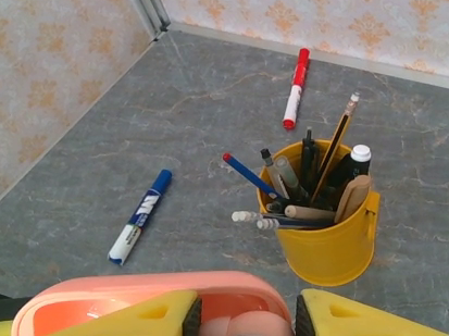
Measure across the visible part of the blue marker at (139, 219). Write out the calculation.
Actual size ≈ 12.7 cm
Edge pixels: (114, 261), (168, 171)
Size in the image = √((168 - 114)² + (261 - 171)²) = 105 px
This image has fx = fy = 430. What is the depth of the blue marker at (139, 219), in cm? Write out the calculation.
Depth = focal length × actual size / size in the image = 430 × 12.7 / 105 = 52.0 cm
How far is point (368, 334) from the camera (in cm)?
7.0
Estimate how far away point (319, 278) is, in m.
0.406
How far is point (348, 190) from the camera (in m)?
0.326
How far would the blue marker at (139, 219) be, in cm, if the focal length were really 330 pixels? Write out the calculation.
Depth = focal length × actual size / size in the image = 330 × 12.7 / 105 = 39.9 cm
